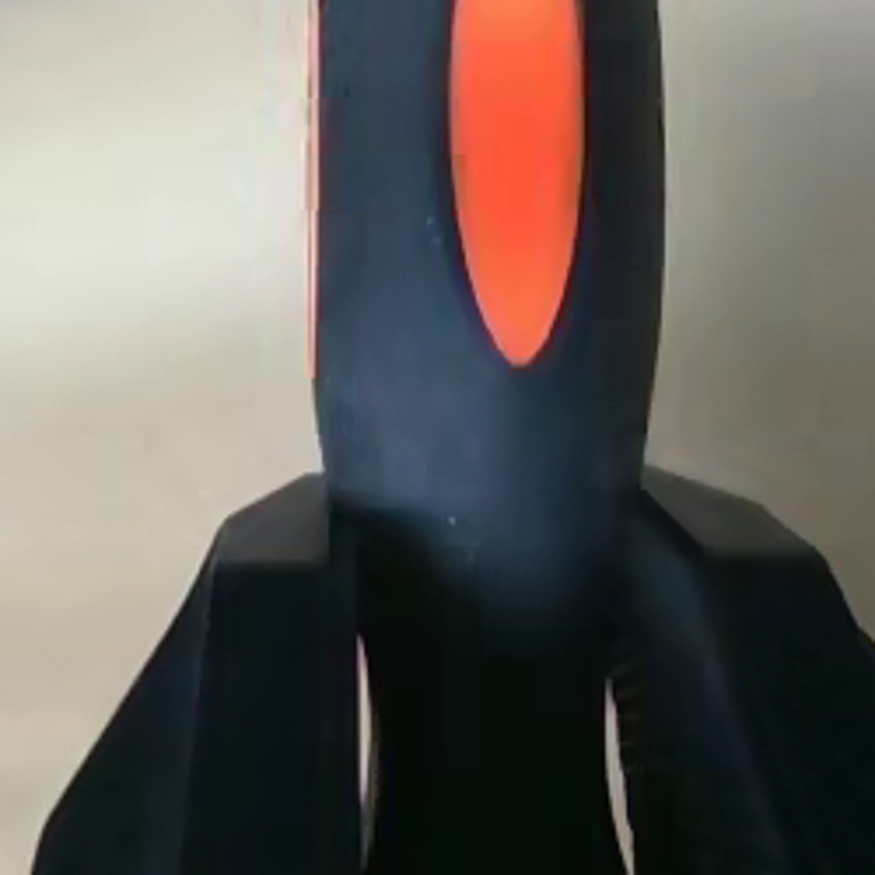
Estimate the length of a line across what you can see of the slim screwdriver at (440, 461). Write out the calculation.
Actual size ≈ 2.0 cm
Edges: (327, 461), (642, 461)
Size in the image = 642 - 327 = 315 px
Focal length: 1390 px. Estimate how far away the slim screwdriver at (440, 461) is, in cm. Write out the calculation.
Depth = focal length × actual size / size in the image = 1390 × 2.0 / 315 = 8.8 cm
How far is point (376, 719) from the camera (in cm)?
8.9
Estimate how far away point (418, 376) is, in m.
0.086
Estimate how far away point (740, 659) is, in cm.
7.2
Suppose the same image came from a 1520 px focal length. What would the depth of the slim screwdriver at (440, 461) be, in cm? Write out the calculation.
Depth = focal length × actual size / size in the image = 1520 × 2.0 / 315 = 9.7 cm
